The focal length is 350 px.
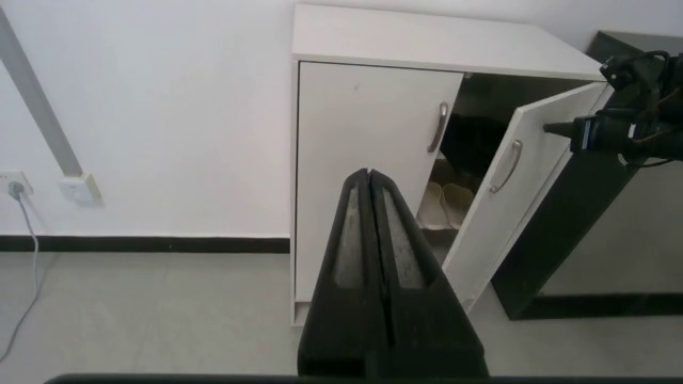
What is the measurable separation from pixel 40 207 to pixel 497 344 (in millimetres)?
1344

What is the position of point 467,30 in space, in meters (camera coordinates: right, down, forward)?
(0.237, -0.303, 0.642)

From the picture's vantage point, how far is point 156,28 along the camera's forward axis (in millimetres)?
685

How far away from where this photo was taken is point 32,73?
28.40 inches

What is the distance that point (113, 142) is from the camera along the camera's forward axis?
0.842 m

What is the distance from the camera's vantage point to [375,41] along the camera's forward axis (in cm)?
53.1

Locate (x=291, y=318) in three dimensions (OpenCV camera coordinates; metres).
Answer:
(-0.123, 0.321, 0.909)

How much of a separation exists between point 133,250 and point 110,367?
35.4 cm

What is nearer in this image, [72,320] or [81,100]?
[81,100]

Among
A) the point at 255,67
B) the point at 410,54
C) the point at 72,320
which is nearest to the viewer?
the point at 410,54

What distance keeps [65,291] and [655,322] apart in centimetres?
178.9

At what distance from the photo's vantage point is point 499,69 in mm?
502

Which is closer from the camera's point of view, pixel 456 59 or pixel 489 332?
pixel 456 59

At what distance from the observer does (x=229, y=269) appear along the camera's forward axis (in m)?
1.078

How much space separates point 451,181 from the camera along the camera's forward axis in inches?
36.57

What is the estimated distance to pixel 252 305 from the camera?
39.61 inches

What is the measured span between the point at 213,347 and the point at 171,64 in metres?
0.697

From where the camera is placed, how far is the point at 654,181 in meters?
0.700

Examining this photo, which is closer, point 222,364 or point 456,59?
point 456,59

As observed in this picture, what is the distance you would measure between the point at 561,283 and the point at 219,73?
1.005 meters

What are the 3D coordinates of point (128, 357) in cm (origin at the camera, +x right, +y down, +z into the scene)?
(-52.9, 41.0, 87.4)

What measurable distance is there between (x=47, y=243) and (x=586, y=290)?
1.575 metres

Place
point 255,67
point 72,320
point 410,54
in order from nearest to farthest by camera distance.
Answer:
point 410,54
point 255,67
point 72,320
